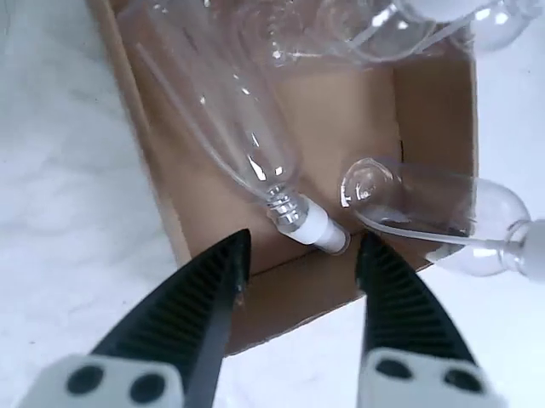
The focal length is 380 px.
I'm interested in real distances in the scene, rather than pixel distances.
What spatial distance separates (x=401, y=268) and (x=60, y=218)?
15.2cm

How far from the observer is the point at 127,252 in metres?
0.194

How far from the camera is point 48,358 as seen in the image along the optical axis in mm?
188

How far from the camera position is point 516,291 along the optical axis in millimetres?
343

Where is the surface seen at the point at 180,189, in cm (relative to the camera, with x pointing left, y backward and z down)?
(5.3, -20.5, -0.8)

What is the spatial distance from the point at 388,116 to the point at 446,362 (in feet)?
0.646

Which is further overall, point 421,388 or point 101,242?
point 101,242

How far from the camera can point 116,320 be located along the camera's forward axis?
19.8 cm

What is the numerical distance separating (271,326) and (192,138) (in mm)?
106

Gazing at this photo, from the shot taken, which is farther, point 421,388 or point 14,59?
point 14,59

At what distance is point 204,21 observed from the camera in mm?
190

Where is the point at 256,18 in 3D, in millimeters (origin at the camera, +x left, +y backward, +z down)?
(12, -201, -97)

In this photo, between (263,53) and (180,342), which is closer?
(180,342)

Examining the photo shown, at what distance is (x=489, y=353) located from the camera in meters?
0.343

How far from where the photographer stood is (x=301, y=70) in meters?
0.218

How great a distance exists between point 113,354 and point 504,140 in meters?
0.315

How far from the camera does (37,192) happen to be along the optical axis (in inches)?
6.77

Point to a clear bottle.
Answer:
[230, 128]

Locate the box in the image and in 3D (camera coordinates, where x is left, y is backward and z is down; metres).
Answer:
[290,297], at (-0.006, -0.216, 0.053)
